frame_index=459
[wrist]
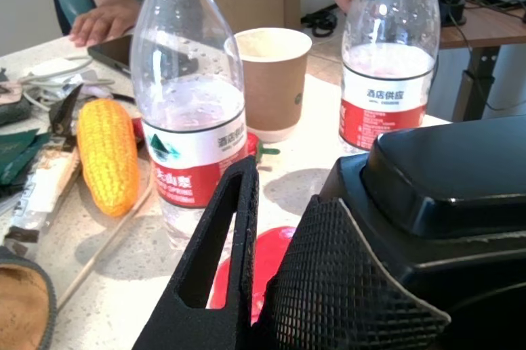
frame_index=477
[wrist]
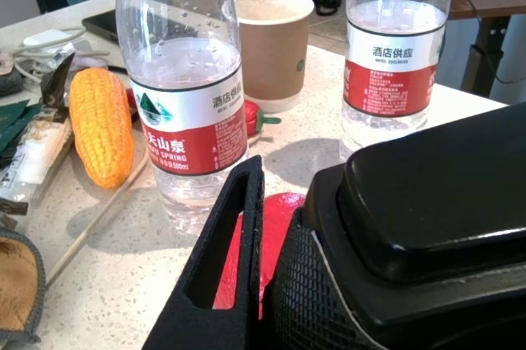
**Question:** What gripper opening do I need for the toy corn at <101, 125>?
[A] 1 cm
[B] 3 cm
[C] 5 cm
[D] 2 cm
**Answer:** C

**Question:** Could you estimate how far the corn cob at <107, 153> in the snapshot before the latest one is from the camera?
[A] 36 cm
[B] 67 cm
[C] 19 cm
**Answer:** A

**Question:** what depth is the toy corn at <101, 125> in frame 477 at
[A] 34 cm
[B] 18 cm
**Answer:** A

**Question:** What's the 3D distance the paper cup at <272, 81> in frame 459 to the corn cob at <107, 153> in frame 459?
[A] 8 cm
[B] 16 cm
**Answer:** B

